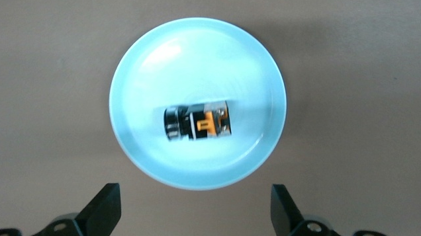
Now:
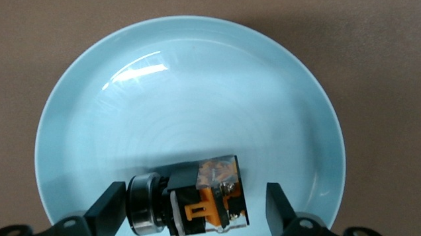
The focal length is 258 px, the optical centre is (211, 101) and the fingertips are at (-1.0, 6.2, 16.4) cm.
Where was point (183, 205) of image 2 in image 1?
[196, 121]
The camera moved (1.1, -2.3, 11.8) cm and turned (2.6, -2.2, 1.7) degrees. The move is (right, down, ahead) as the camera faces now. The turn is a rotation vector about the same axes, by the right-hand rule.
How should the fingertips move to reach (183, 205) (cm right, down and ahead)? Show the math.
In image 1: (196, 121)
Lens distortion: small
Corrected for the turn = (196, 121) rotated by (-2.6, 2.2, -1.7) degrees = (207, 133)
Shift in y = 133 − 205 = -72 px
Pixels from centre = 133 − 101 = 32 px
Depth = (focal length × move down − pixels from centre × move ahead) / shift = (258 × (-2.3) − 32 × 11.8) / (-72) = (-593.4 − 377.6) / (-72) = -971 / (-72) = 13.5 cm
Right of the camera = (x − centre x) × depth / focal length = (183 − 211) × 13.5 / 258 = -1.5 cm
Down from the camera = (y − centre y) × depth / focal length = (205 − 101) × 13.5 / 258 = 5.4 cm
Offset = (right, down, depth) − fingertips = (-1.5, 5.4, 13.5) − (-1.0, 6.2, 16.4) = (-0.5, -0.8, -2.9) cm
Between the fingers? maybe
